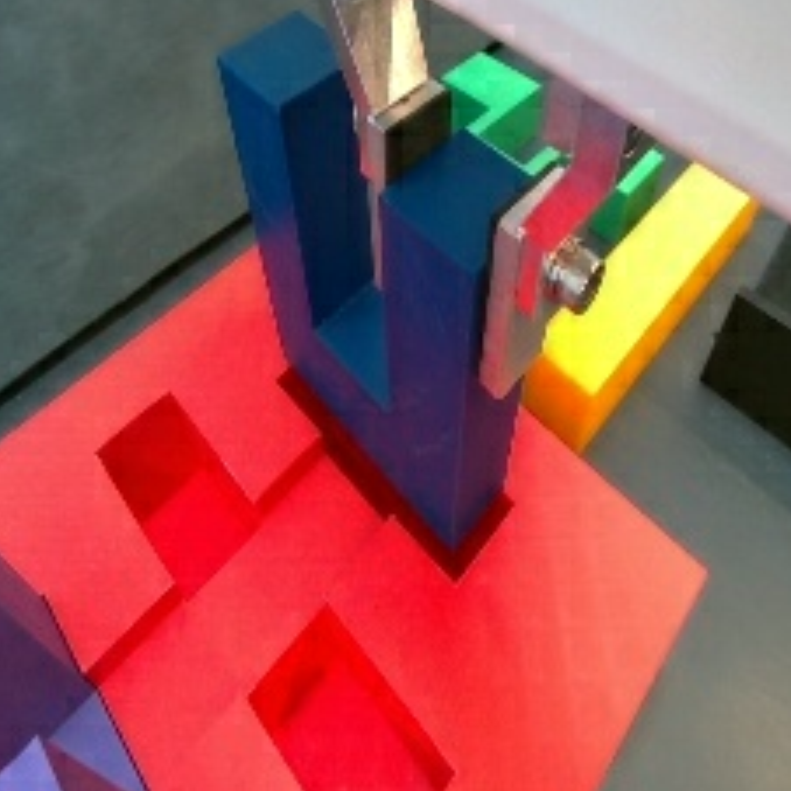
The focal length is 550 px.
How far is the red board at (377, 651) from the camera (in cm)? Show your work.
Real span ≈ 24.0 cm
Opposite edges: (11, 434), (601, 785)
Span in pixels = √((601 - 11)² + (785 - 434)²) = 687 px
Depth = focal length × real span / span in pixels = 550 × 24.0 / 687 = 19.2 cm
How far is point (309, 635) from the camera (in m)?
0.198
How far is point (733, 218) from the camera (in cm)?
31.0
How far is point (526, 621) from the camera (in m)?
0.183
